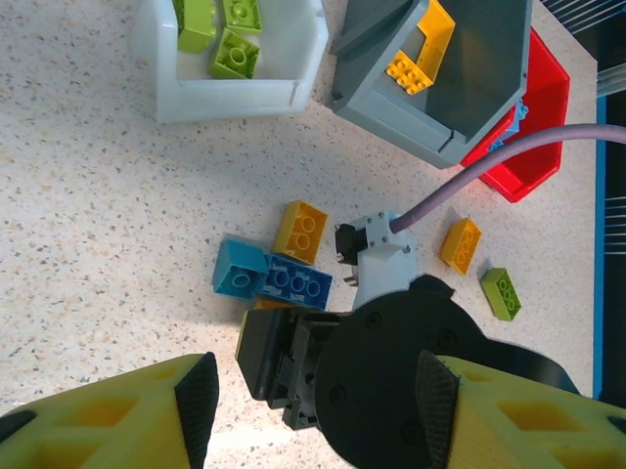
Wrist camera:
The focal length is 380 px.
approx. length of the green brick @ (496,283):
7 cm
